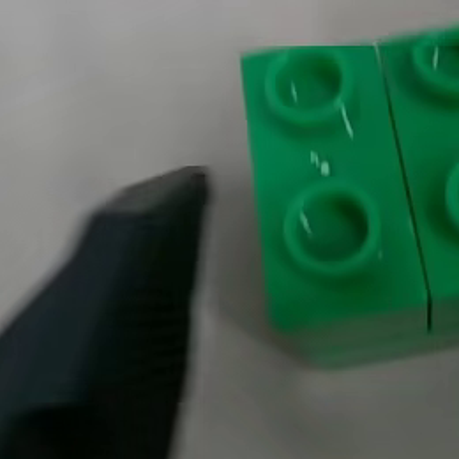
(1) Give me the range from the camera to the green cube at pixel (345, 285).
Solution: 7.9 cm, roughly.
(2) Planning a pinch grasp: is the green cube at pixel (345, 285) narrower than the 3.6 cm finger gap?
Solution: Yes
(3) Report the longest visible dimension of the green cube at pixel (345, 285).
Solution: I make the green cube at pixel (345, 285) about 4.1 cm.
